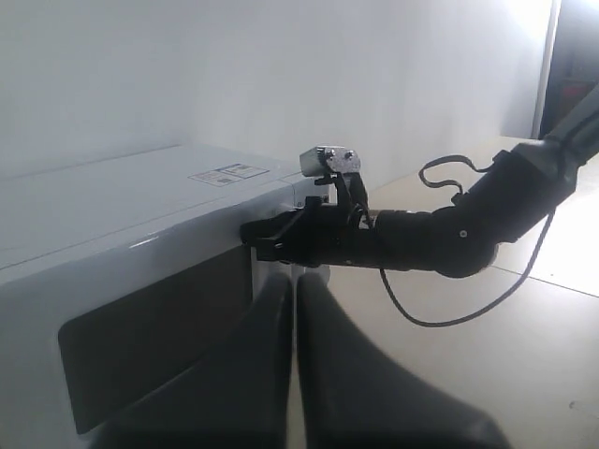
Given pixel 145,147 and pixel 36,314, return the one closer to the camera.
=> Pixel 36,314.
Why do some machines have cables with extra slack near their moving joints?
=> The slack lets the joints move through their full range without pulling or straining the cable.
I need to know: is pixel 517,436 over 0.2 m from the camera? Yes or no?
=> Yes.
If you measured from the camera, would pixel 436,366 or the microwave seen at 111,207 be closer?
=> The microwave seen at 111,207.
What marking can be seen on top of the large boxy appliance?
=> There is a rectangular label with printing on it near the far end of the top.
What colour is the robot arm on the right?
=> Mostly black
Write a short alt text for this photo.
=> A robot arm with a loose cable reaches its gripper to the front of a white boxy appliance with a dark panel.
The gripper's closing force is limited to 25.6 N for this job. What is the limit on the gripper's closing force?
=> The closing force is limited to 25.6 N.
